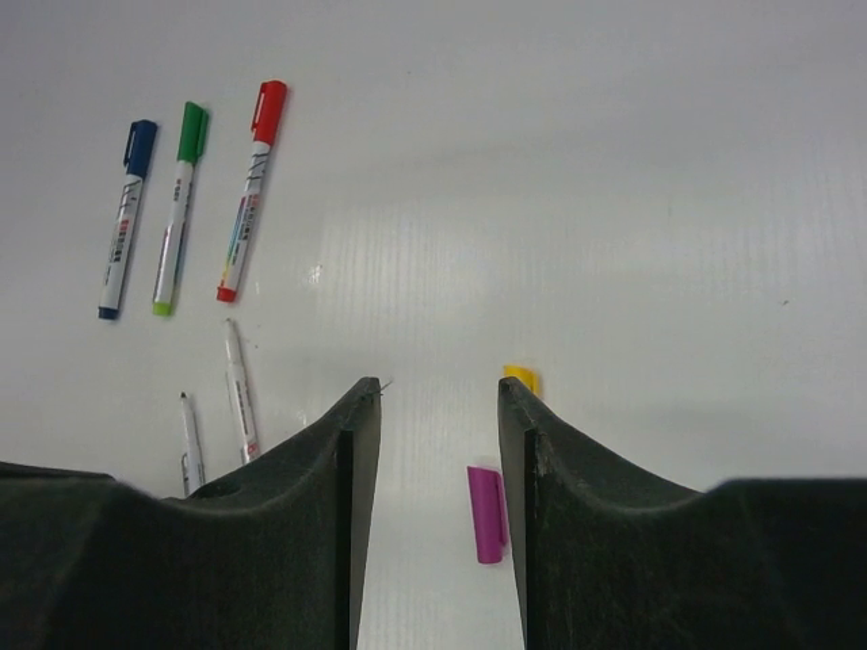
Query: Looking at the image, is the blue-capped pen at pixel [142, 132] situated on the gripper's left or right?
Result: left
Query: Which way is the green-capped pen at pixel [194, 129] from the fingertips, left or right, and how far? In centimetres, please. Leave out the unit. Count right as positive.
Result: -16.1
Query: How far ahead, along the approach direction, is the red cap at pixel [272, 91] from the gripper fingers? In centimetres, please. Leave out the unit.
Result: 23.6
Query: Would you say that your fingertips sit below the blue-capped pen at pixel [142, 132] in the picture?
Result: yes
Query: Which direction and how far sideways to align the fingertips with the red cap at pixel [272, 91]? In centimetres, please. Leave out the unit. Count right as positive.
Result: -10.2
